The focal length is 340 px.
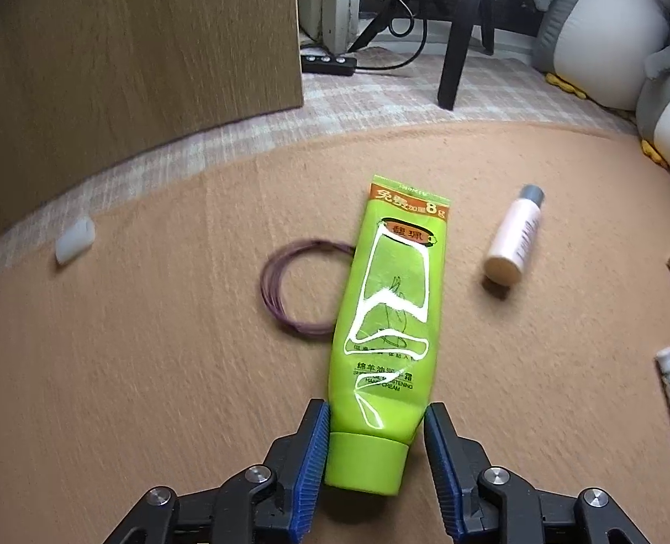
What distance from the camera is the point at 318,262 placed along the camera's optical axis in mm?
158

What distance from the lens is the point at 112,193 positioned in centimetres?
19.3

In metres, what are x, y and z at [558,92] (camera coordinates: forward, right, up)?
(0.297, 0.243, 0.220)

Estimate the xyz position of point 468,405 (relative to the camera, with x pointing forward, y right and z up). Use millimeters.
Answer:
(122, 53, -52)

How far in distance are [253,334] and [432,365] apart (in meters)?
0.07

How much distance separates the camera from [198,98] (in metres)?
0.22

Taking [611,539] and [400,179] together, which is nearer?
[611,539]

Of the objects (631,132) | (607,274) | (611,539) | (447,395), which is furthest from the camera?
(631,132)

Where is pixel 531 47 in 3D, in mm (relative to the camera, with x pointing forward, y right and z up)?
(332, 241, 313)

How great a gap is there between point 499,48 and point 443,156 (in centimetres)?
29.4

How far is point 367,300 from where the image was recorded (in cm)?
12.2

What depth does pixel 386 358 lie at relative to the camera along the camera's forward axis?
10.9 cm

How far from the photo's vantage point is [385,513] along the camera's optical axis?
101 mm

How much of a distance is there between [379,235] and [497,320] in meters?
0.07

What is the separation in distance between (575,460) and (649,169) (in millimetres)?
313

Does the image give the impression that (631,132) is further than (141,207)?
Yes

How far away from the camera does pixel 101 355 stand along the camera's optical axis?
0.441 ft

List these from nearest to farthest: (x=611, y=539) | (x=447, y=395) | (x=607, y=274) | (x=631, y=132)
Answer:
1. (x=611, y=539)
2. (x=447, y=395)
3. (x=607, y=274)
4. (x=631, y=132)

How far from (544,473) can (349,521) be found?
83 millimetres

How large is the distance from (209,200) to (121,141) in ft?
0.42

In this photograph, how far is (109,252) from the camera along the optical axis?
0.17 metres

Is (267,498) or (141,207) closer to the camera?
(267,498)

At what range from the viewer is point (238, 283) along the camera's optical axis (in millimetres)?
153
